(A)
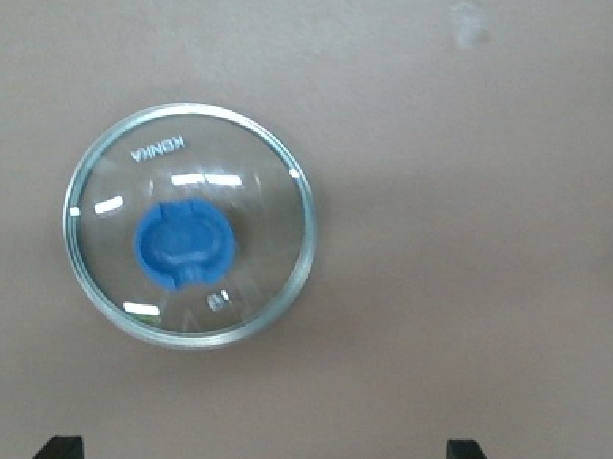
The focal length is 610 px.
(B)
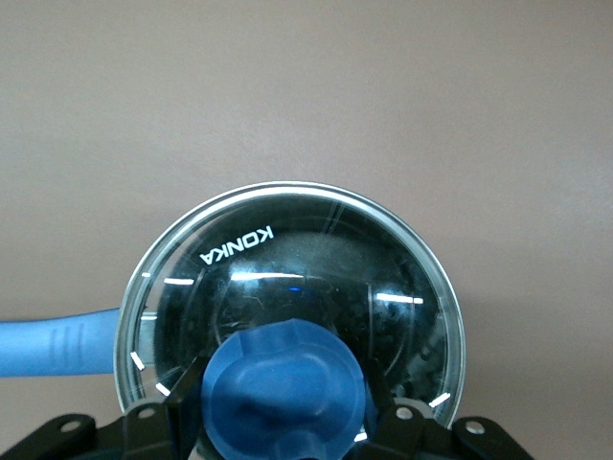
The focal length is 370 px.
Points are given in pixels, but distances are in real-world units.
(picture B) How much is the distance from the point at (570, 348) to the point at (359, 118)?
23.8 cm.
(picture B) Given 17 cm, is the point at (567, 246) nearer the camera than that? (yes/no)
No.
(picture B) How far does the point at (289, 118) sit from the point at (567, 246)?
23.3 cm.
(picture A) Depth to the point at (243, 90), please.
41.0 cm.
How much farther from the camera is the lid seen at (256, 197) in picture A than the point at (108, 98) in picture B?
13.8 cm.
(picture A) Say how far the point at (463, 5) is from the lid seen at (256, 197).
19.1 cm.
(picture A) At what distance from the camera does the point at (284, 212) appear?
42.8 cm.
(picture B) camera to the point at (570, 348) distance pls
28.1 cm.
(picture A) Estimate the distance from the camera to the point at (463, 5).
40.9 cm.
